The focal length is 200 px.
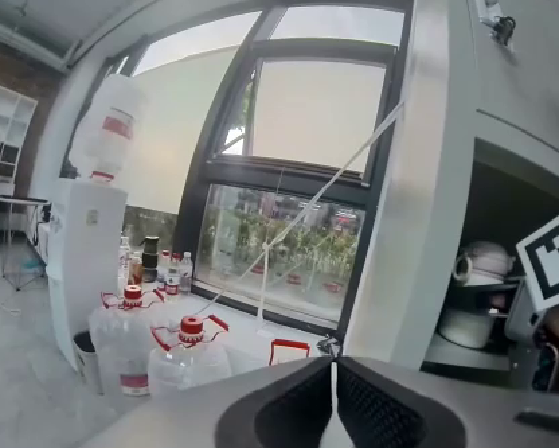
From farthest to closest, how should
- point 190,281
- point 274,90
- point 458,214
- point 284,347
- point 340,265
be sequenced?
point 274,90
point 190,281
point 340,265
point 284,347
point 458,214

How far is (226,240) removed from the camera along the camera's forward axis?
1.100m

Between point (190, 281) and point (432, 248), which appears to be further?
point (190, 281)

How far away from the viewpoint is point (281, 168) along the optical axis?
947 millimetres

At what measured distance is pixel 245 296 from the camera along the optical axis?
3.312 feet

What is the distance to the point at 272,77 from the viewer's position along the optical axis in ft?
3.775

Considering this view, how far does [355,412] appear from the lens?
2.71 inches

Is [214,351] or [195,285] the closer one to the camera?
[214,351]

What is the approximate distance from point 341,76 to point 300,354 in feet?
4.281

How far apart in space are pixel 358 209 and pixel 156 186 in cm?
124.7

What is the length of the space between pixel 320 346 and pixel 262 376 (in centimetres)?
76.8

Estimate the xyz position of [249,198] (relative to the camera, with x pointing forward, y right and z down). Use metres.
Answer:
(1.058, -0.154, -0.129)

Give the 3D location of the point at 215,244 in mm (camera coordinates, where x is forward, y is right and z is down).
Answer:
(1124, -350, 105)

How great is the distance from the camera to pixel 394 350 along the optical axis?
125 millimetres

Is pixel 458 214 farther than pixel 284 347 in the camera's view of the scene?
No

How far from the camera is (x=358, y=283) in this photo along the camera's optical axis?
765mm

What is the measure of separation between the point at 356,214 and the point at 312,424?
0.872 meters

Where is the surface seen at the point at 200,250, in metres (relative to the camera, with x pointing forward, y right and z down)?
(1.150, -0.446, 0.143)

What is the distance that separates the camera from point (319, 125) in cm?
99.3

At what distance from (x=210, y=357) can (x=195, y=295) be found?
0.564 meters

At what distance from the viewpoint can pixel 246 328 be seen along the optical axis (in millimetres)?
767

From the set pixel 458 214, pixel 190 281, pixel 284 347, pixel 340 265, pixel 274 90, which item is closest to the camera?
pixel 458 214

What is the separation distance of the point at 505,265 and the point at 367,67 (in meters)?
1.226
